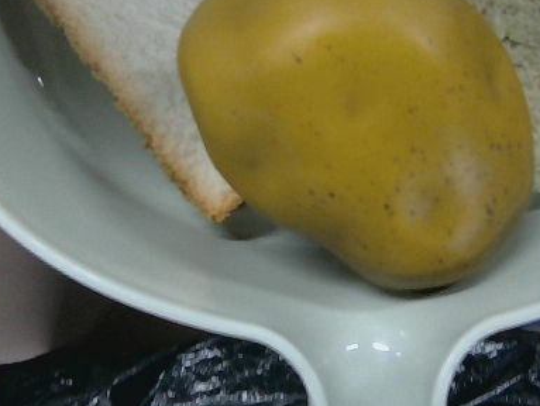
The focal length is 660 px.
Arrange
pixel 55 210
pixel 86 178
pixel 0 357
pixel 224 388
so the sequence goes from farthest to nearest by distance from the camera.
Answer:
pixel 0 357 → pixel 224 388 → pixel 86 178 → pixel 55 210

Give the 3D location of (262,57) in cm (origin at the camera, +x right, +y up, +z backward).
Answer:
(-0.1, 3.1, -14.1)

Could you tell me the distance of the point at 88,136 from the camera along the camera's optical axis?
19.0cm

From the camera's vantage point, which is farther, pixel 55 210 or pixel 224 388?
pixel 224 388

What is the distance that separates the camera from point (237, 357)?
29.5 centimetres

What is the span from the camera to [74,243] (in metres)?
0.16

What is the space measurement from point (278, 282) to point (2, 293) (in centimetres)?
28.8

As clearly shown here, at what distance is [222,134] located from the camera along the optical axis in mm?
154

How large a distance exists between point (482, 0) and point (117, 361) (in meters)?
0.21

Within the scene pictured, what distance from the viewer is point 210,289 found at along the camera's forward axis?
0.538 ft

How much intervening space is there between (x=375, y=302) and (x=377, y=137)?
43 millimetres

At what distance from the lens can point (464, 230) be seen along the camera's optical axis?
0.15 metres

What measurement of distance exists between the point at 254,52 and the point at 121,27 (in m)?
0.06

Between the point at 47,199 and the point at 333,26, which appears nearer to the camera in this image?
the point at 333,26

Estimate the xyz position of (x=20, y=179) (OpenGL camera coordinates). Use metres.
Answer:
(-0.059, 0.005, -0.163)

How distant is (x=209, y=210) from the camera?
18.9 centimetres

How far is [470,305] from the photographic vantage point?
0.15 meters

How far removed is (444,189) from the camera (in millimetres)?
143

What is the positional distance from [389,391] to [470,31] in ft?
0.27

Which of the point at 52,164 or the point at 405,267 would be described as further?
the point at 52,164

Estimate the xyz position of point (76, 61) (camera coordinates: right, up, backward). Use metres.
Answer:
(-0.054, 0.040, -0.190)

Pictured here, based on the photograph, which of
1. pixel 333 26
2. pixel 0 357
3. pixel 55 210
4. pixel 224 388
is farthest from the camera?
pixel 0 357
